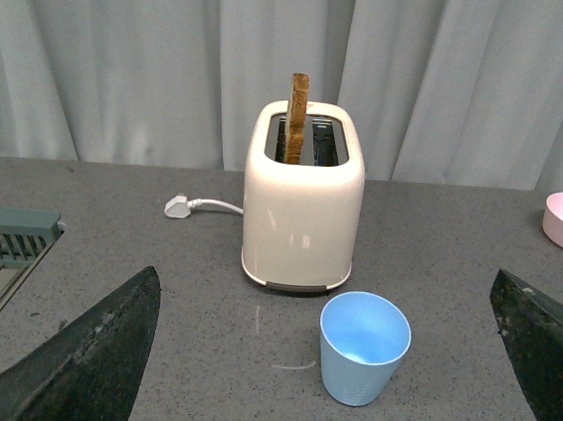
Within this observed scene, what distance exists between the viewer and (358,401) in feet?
1.176

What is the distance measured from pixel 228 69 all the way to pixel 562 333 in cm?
62.8

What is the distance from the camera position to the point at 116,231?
1.877 feet

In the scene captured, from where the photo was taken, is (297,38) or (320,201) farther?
(297,38)

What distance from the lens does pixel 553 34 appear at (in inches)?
22.50

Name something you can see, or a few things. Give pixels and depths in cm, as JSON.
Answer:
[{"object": "bread slice", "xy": [298, 115], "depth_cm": 39.3}, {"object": "toaster", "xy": [304, 208], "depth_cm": 41.0}]

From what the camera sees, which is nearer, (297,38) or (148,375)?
(148,375)

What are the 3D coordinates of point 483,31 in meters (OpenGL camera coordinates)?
(0.295, 0.262, -0.569)

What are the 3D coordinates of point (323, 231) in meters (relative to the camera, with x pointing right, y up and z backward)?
(0.045, -0.023, -0.426)

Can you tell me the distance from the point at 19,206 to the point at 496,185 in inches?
31.96

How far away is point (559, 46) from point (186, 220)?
0.613 metres

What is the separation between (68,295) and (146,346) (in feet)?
1.444

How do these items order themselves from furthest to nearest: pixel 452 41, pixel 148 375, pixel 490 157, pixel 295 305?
pixel 490 157 → pixel 452 41 → pixel 295 305 → pixel 148 375

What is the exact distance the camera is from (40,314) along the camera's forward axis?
1.452 feet

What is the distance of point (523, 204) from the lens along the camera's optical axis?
68.5cm

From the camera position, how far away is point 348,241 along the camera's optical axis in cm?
45.0

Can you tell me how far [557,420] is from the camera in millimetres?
78

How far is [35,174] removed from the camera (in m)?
0.696
